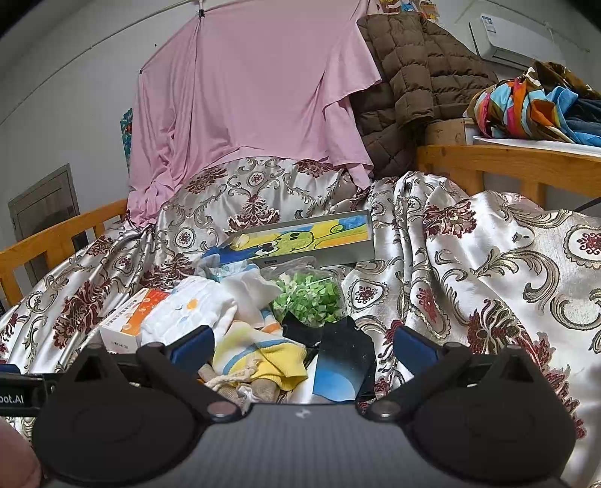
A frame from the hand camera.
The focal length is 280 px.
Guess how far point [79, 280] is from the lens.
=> Approx. 423 millimeters.
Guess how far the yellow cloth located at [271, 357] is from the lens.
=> Approx. 245 millimeters.
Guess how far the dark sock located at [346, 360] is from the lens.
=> Approx. 242 millimeters.
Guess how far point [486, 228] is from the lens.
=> Approx. 302 millimeters.
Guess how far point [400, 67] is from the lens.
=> Approx. 645 millimeters.
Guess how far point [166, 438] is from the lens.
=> Approx. 42 millimeters.
